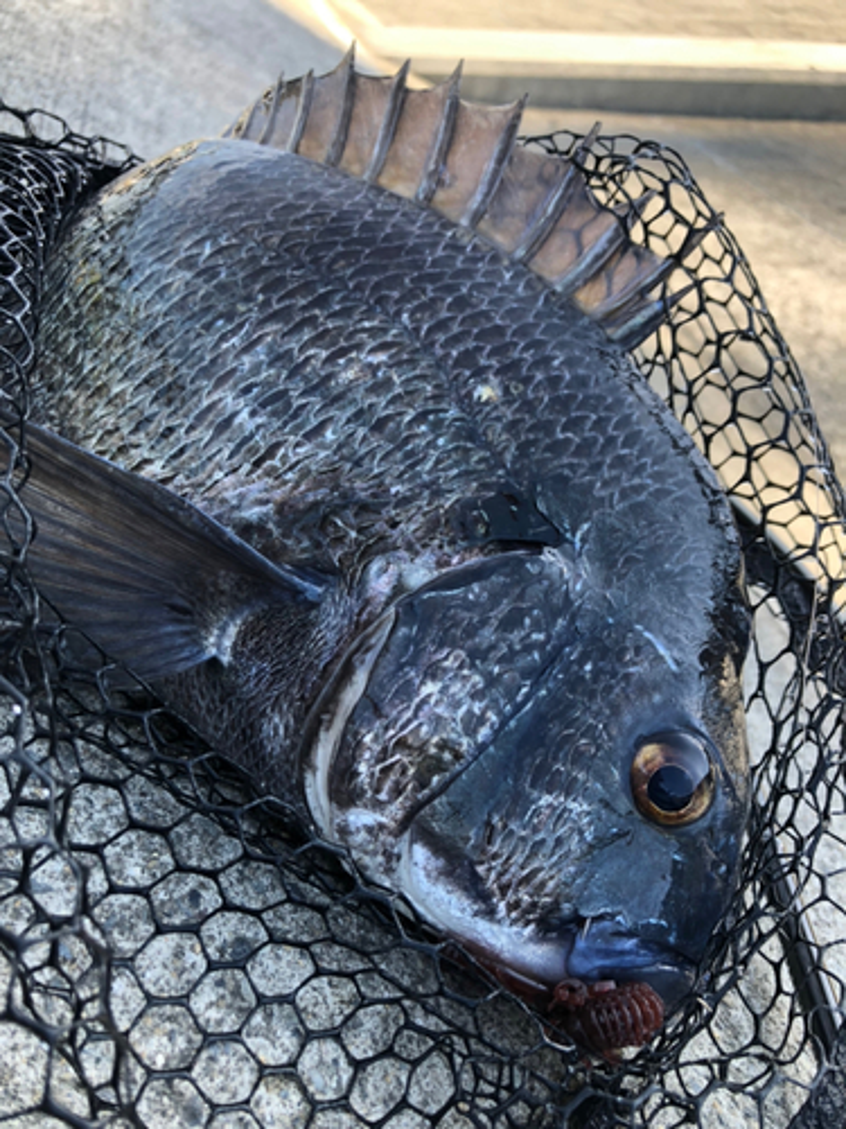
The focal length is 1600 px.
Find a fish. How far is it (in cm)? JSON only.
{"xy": [413, 522], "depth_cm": 36.5}
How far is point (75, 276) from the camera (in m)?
0.438
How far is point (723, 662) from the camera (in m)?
0.356
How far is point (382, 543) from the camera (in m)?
0.366
